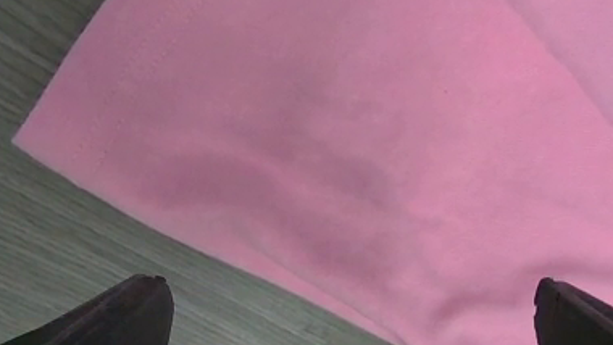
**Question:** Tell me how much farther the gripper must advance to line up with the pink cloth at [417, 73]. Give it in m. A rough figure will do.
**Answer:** 0.11 metres

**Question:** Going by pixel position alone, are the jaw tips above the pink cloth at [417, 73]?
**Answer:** no

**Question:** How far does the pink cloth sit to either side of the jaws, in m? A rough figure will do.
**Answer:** right by 0.02 metres

